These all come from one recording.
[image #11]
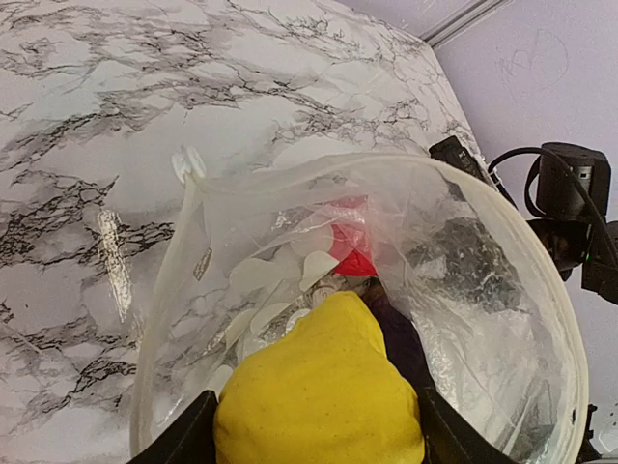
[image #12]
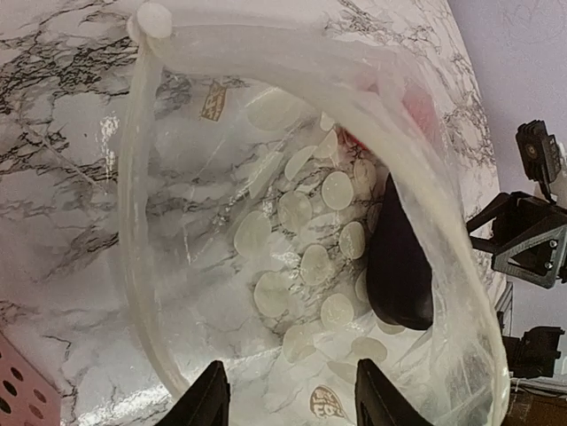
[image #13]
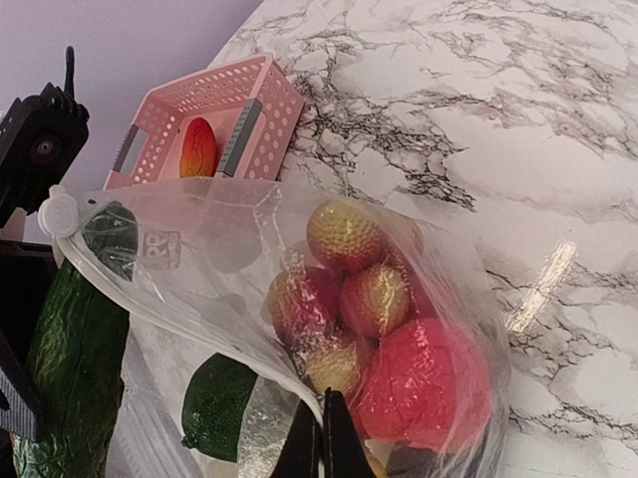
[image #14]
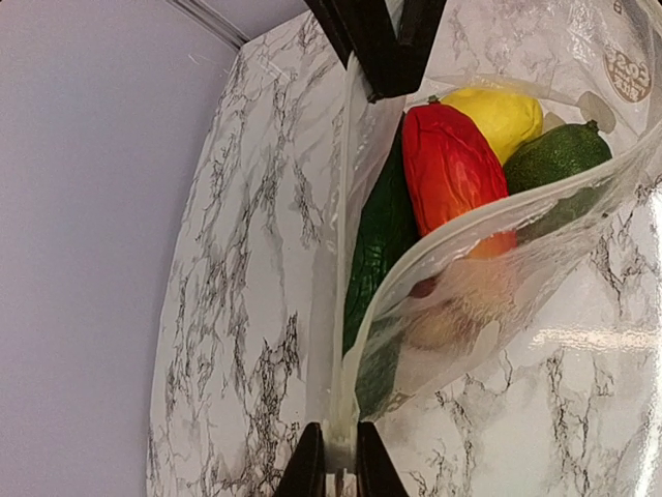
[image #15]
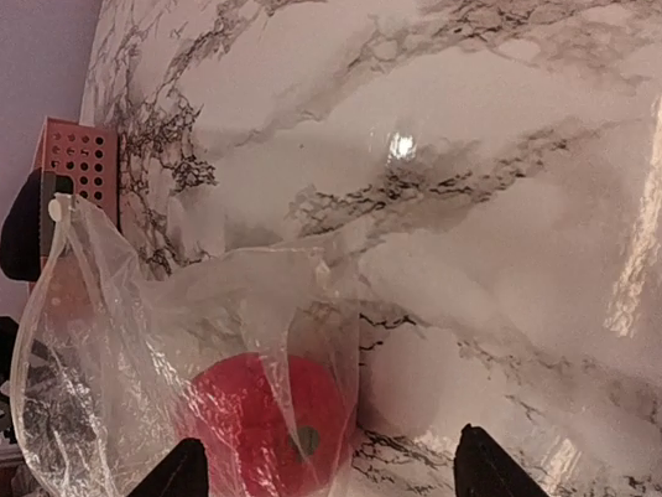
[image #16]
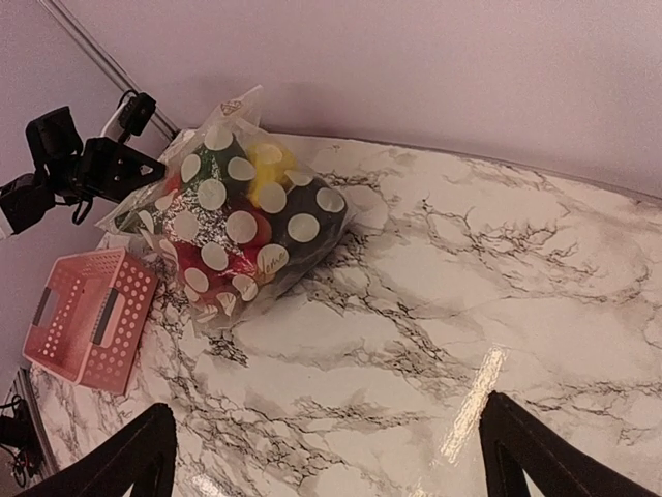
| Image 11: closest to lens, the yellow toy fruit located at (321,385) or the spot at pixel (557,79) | The yellow toy fruit located at (321,385). |
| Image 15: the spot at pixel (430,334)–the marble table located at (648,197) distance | 8.1 cm. |
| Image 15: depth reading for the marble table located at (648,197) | 8.7 cm. |
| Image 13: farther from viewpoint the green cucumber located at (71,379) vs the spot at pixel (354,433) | The green cucumber located at (71,379). |
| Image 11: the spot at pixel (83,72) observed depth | 17.9 cm. |
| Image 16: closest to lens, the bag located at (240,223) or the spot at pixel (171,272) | The bag located at (240,223). |
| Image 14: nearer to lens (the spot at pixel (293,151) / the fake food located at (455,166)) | The fake food located at (455,166). |
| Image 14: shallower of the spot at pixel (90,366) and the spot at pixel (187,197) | The spot at pixel (90,366). |
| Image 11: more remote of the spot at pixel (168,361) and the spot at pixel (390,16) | The spot at pixel (390,16). |
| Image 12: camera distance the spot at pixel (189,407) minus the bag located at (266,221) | -13.0 cm. |
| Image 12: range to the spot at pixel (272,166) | 19.8 cm. |
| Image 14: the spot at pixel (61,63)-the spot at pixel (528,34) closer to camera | The spot at pixel (528,34). |
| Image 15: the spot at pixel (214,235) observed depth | 24.2 cm. |
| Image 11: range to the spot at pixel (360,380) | 8.4 cm. |
